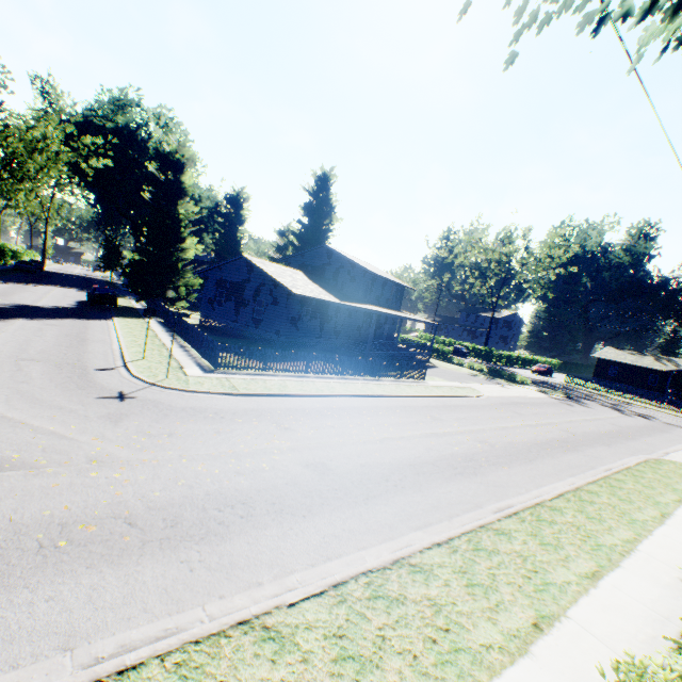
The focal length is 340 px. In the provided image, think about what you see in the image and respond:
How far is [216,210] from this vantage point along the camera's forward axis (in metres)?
55.0

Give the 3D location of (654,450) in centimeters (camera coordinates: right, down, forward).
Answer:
(1664, 579, 1808)

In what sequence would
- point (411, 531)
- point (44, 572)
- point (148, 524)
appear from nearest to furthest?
point (44, 572), point (148, 524), point (411, 531)

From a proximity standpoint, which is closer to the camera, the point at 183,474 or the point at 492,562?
the point at 492,562

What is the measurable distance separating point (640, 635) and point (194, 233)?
69092mm

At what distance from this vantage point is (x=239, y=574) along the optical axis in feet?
16.4

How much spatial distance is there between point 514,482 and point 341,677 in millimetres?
8397

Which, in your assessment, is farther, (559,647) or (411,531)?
(411,531)

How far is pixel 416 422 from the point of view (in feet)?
47.1

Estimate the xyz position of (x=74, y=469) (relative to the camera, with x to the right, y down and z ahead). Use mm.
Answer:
(-5183, 2493, 6621)

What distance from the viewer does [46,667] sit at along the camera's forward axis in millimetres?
3439

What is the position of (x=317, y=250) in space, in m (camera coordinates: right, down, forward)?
(-2.58, -9.69, 36.69)

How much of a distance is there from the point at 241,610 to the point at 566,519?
800cm

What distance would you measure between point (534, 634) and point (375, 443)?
6.47m

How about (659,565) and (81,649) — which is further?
(659,565)

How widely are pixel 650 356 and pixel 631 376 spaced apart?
5.36 m

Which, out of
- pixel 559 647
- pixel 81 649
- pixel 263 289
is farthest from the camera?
pixel 263 289

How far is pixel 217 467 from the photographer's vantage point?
7.75 metres

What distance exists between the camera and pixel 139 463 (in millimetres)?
7281

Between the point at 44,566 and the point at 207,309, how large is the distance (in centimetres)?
2803

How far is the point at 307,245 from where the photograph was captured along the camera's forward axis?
2169 inches

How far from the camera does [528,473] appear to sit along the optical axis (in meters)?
11.2

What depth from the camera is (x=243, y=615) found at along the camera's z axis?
428 centimetres
